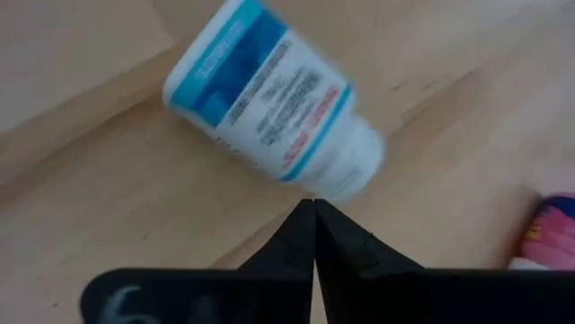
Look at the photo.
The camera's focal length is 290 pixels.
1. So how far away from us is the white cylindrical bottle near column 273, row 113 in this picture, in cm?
10.5 centimetres
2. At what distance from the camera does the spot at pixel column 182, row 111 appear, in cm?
10.3 centimetres
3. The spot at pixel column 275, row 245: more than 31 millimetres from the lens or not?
yes
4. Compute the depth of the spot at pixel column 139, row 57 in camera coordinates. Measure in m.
0.123 metres
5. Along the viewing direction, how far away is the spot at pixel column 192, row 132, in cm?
13.3 centimetres
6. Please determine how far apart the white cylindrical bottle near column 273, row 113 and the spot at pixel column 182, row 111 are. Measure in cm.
3.2 centimetres
